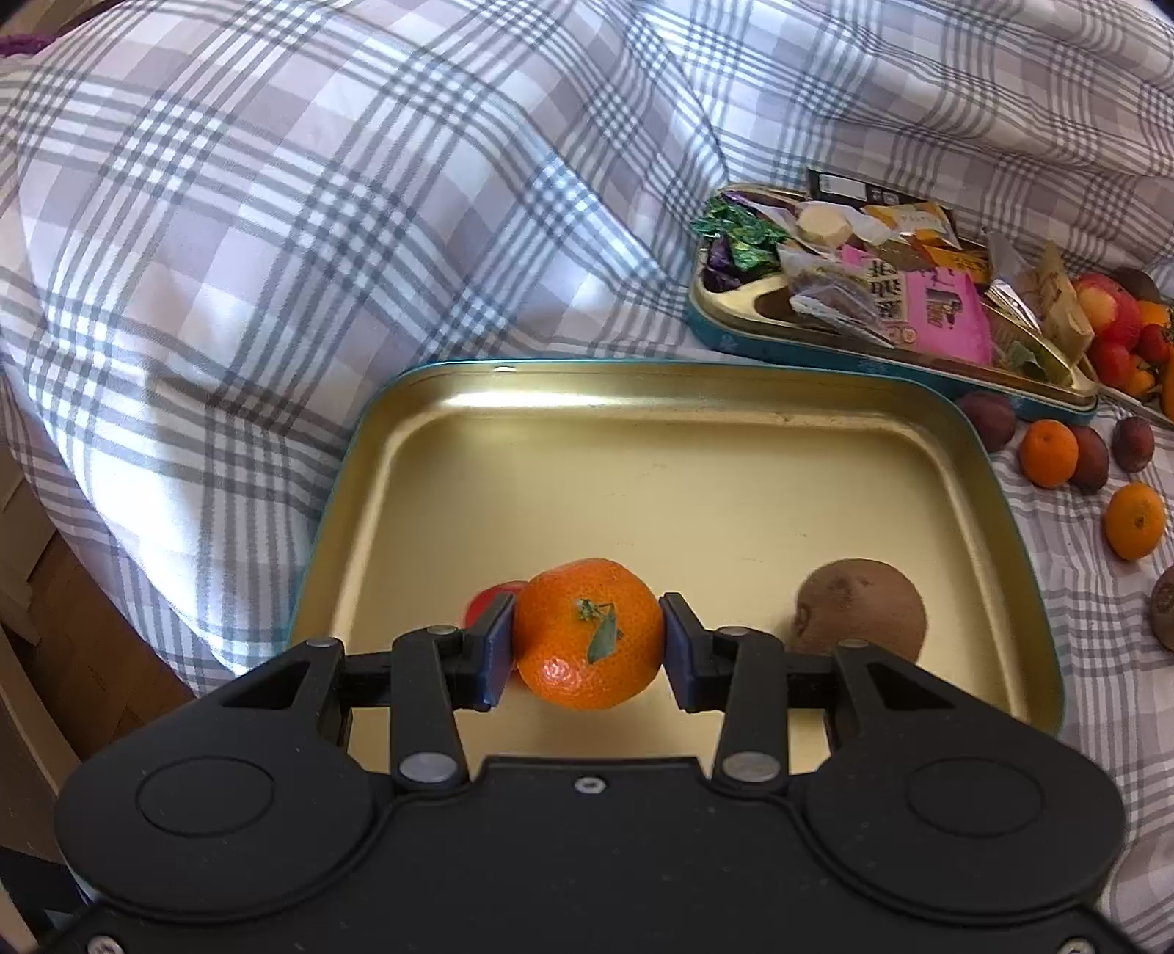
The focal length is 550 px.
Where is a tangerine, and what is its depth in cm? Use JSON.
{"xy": [588, 633], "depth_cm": 12.3}
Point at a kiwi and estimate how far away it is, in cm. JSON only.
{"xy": [861, 613], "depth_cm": 16.4}
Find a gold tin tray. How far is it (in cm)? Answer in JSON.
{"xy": [705, 470], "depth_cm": 25.7}
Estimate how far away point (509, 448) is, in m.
0.27
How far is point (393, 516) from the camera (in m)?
0.24
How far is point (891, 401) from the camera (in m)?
0.26
